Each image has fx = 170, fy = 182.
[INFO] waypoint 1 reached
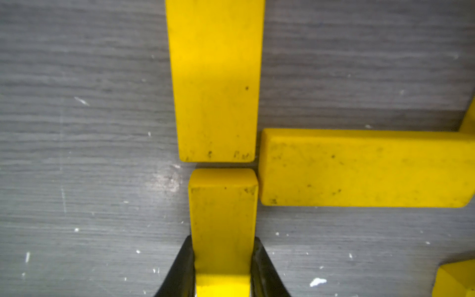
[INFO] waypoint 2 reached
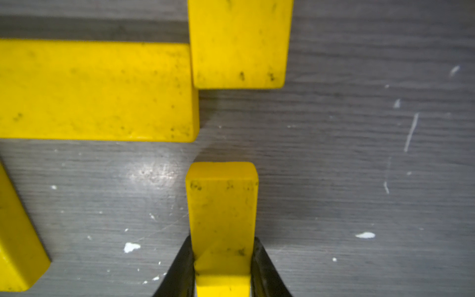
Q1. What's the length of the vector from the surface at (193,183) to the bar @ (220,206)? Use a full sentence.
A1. The distance from the surface at (193,183) to the bar @ (220,206) is 1.5 cm.

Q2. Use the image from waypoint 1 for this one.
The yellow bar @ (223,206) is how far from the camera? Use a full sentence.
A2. Seen from the camera, the yellow bar @ (223,206) lies at a depth of 7.2 cm.

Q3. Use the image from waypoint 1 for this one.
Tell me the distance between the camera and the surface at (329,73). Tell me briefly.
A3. The camera depth at the surface at (329,73) is 6.6 cm.

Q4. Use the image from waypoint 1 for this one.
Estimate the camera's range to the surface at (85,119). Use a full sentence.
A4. Measured from the camera, the surface at (85,119) is 7.2 cm away.

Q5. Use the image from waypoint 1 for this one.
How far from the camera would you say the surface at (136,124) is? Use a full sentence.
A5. Seen from the camera, the surface at (136,124) lies at a depth of 7.3 cm.

